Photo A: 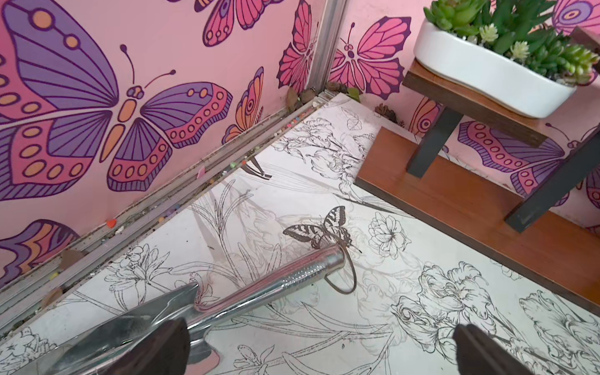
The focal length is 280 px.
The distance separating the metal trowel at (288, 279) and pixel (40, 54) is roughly 23.5cm.
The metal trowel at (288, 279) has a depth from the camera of 25.0cm.
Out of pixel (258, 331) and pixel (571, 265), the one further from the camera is pixel (571, 265).
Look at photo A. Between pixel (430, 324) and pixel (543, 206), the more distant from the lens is pixel (543, 206).
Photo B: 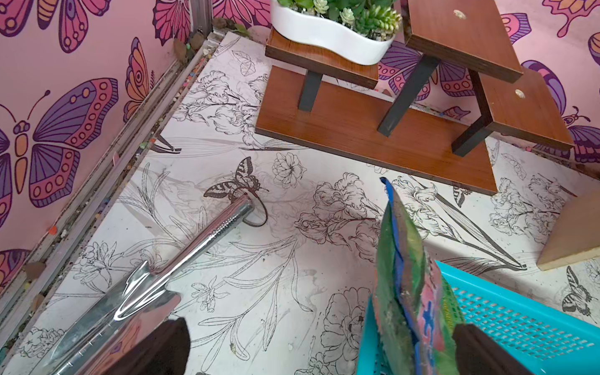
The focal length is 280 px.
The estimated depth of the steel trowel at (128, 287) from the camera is 33.0cm.
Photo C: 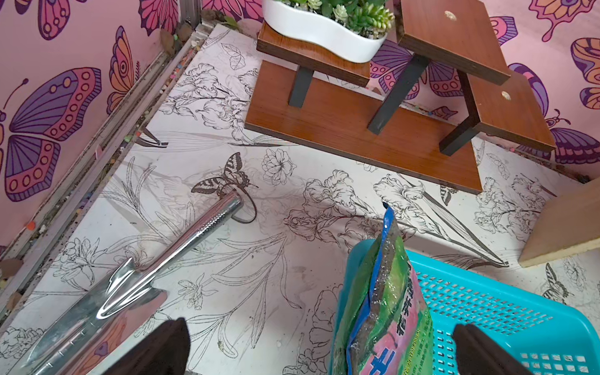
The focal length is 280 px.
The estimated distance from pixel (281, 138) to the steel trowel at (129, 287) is 27.4cm.
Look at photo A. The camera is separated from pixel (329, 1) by 47.1cm.
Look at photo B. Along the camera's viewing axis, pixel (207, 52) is 53.8cm out.
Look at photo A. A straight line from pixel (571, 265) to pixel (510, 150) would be 19.6cm long.
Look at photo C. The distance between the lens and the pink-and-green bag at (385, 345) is 19.8cm.
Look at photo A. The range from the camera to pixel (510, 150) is 46.4cm.
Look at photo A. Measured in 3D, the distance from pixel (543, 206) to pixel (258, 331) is 37.1cm.
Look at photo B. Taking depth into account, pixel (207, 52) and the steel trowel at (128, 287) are 40.0cm apart.
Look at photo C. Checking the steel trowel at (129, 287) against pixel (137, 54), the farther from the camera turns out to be pixel (137, 54).
